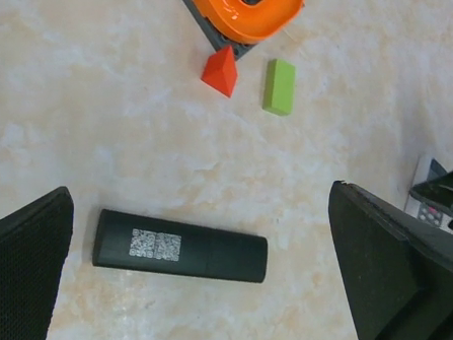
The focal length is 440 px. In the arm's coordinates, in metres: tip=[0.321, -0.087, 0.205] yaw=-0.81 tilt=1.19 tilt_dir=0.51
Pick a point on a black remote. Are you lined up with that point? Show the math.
Black remote: pixel (180, 247)
Going straight down, the gripper lands at: (62, 221)
Error right in the image ≈ 0.087 m
Error up in the image ≈ -0.016 m
Image right, in the arm's axes = (cos(yaw), sin(yaw)) = (cos(-0.81), sin(-0.81)) = (0.689, -0.724)
Image up, in the arm's axes = (-sin(yaw), cos(yaw)) = (0.724, 0.689)
Move = error right × image right + error up × image up = 0.087 × (0.689, -0.724) + (-0.016) × (0.724, 0.689) = (0.048, -0.074) m
New position = tip + move = (0.321, -0.087) + (0.048, -0.074) = (0.369, -0.161) m
Distance to move = √(0.048² + (-0.074)²) = 0.088 m
Lined up (within 0.02 m)? 0.088 ≥ 0.02, so no
